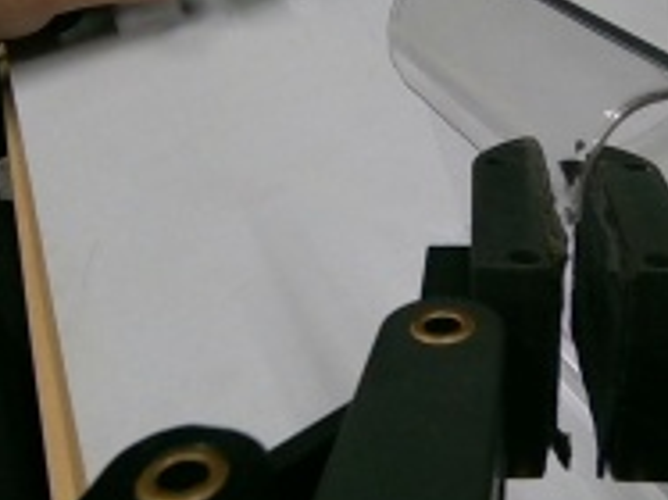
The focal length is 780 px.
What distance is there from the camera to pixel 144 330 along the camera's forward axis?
0.823ft

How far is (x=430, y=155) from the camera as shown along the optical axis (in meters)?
0.273

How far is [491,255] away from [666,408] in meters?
0.024

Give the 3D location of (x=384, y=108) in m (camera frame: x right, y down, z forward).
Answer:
(0.020, -0.055, 0.304)

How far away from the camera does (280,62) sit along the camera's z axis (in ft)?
1.167

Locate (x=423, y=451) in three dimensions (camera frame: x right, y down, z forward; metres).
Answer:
(0.007, 0.015, 0.058)

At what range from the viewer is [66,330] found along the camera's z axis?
0.261 metres

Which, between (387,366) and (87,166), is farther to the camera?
(87,166)

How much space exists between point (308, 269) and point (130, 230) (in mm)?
77

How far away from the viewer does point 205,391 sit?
0.741ft

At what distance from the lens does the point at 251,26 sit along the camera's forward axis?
15.40 inches

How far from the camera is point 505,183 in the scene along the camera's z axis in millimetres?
93

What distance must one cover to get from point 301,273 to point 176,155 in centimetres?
9.9

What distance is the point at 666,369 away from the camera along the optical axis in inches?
2.94

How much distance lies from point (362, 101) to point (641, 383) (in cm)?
24.8

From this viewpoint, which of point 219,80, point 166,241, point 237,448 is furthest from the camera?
point 219,80

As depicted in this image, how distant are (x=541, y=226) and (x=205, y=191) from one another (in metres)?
0.225

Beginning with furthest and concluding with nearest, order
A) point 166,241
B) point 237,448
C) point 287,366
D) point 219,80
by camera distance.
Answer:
point 219,80
point 166,241
point 287,366
point 237,448

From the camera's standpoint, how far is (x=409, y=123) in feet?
0.958

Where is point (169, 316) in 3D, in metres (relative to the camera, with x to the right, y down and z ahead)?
(-0.048, 0.019, 0.253)

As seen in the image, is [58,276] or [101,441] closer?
[101,441]

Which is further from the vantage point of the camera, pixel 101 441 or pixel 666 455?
pixel 101 441
